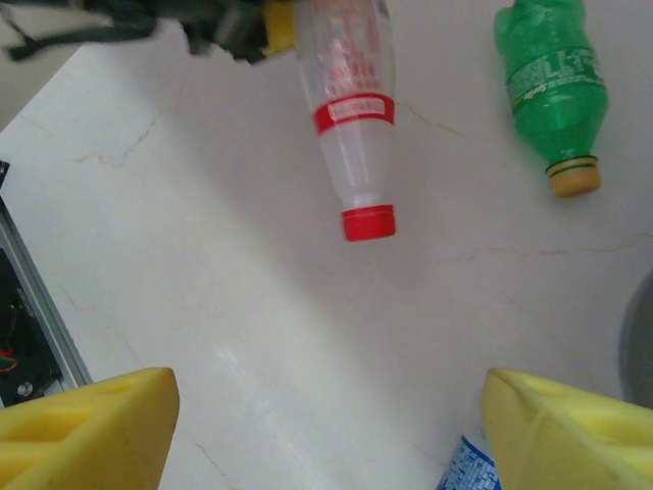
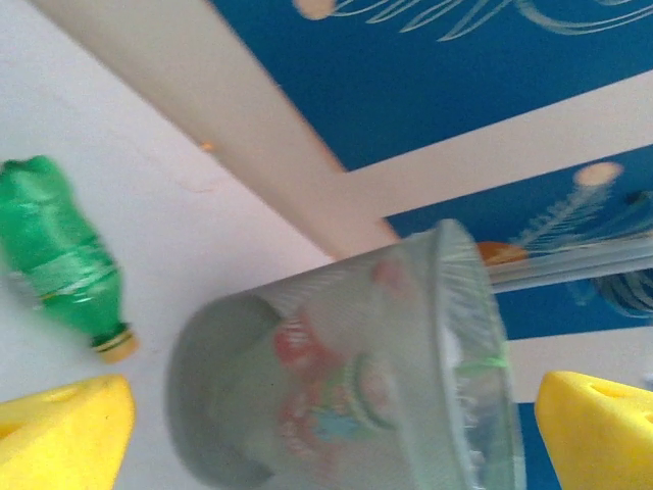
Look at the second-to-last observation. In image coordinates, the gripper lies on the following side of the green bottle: left.
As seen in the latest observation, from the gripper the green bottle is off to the left.
